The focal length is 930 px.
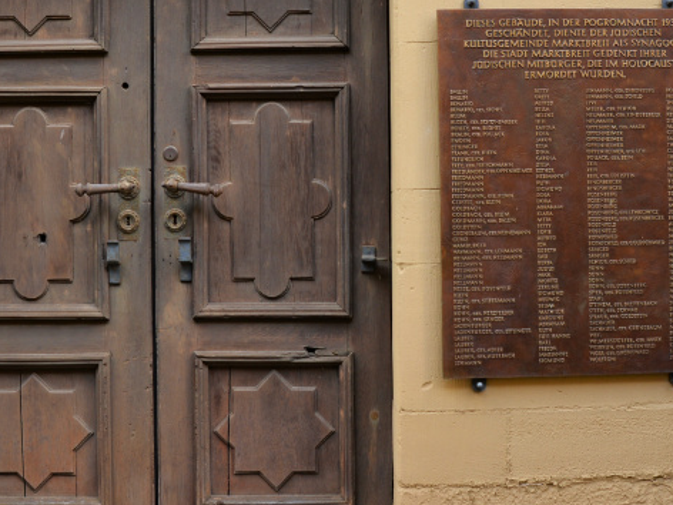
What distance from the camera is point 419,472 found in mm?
3141

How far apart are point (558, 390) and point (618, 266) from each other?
1.51 feet

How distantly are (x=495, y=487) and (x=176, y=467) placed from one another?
1138mm

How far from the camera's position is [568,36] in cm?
307

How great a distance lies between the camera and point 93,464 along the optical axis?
3.44m

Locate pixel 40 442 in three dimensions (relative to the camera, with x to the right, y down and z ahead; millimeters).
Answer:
(-1057, 677, 3432)

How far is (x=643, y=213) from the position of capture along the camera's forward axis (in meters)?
3.08

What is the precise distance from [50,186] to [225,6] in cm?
90

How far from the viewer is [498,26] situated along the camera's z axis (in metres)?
3.05

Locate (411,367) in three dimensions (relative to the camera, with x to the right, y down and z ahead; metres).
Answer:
(0.25, 0.38, 3.13)

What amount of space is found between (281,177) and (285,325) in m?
0.53

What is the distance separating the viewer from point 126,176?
3373mm

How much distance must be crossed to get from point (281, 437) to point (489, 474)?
2.48 feet

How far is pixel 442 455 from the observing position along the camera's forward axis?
3.14m

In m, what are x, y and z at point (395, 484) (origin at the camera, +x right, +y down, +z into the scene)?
(0.20, 0.77, 3.18)

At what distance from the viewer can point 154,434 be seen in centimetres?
342

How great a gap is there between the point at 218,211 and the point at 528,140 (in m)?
1.12

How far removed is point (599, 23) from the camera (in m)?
3.07
